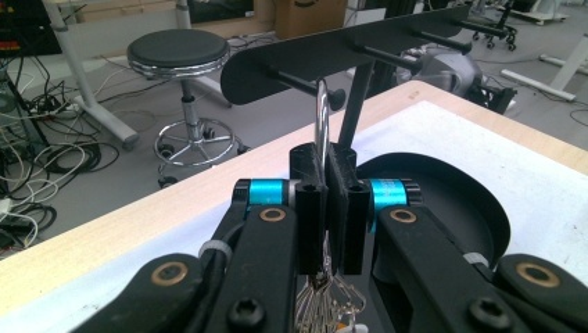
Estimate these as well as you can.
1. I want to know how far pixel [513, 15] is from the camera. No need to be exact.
about 12 ft
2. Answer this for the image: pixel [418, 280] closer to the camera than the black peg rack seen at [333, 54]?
yes
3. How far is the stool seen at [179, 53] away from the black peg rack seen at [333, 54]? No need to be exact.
about 3 ft
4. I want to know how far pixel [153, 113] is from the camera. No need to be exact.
about 5 ft
